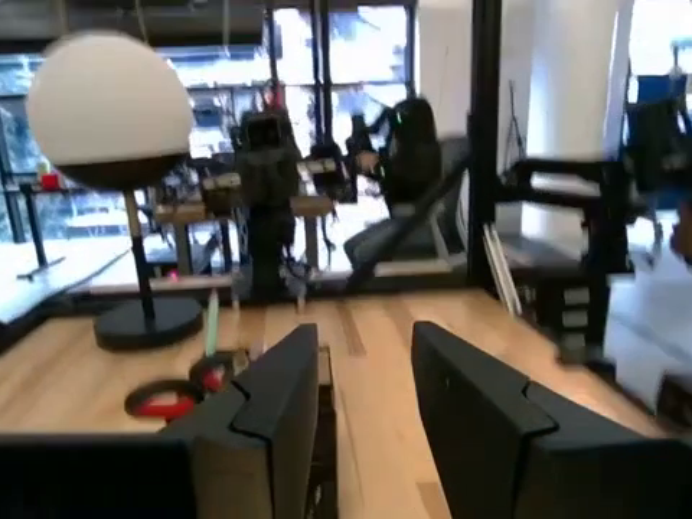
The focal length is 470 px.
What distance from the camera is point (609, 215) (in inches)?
31.91

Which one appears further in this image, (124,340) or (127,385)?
(124,340)

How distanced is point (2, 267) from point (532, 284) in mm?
4209

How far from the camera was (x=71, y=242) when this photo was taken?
13.113ft

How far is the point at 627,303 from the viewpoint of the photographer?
3221 mm

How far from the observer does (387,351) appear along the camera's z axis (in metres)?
0.60

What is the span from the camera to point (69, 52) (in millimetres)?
525

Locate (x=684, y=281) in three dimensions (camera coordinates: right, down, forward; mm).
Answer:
(2556, 170, 3610)

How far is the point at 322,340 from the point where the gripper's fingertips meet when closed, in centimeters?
53.9

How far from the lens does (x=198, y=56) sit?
148.89 inches

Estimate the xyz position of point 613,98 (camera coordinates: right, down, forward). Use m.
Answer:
(2.224, -1.339, 3.970)

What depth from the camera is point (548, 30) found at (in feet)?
12.24

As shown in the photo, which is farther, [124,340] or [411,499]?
[124,340]

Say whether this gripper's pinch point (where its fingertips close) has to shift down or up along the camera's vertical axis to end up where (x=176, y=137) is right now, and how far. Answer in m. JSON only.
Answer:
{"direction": "up", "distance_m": 0.175}

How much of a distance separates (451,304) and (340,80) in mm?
3657

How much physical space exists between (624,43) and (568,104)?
681 mm

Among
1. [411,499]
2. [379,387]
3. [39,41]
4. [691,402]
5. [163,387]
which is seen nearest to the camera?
[163,387]

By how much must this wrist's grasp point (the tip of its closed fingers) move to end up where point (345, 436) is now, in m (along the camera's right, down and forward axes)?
(-0.007, 0.144, 0.322)

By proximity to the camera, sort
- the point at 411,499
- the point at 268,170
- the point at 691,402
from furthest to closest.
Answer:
the point at 268,170 → the point at 691,402 → the point at 411,499

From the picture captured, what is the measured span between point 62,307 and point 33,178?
13.203 feet

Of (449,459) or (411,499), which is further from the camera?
(411,499)

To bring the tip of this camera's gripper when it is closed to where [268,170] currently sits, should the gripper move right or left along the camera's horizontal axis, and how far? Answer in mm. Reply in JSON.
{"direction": "left", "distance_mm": 101}

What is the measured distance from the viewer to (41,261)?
368.7cm

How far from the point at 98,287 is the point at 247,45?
353.9 centimetres

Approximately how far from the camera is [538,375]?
53.3 centimetres

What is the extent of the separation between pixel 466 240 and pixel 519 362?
319mm

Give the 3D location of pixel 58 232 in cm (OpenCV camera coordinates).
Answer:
(-252.2, -23.4, 396.6)
